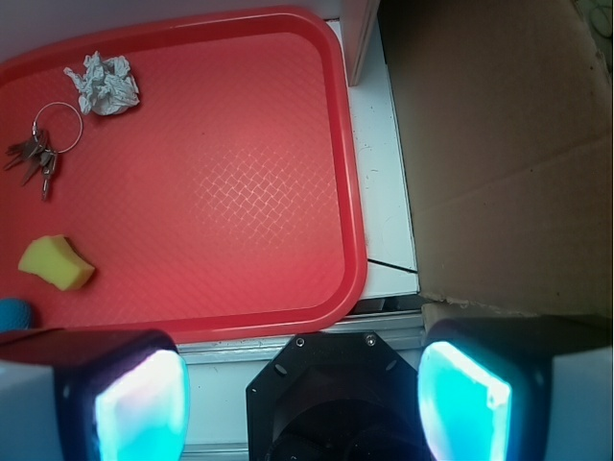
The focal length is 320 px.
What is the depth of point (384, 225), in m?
0.309
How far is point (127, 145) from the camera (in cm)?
32.2
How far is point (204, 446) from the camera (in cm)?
30.3
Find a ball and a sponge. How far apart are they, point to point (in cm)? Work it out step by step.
Ball: pixel (14, 312), depth ≈ 29.6 cm
Sponge: pixel (56, 261), depth ≈ 28.3 cm
Gap across the image ≈ 8.0 cm
Depth gap = 29.6 − 28.3 = 1.3 cm
Straight-line distance = √(gap across the image² + depth gap²) = √(8.0² + 1.3²) = 8.1 cm
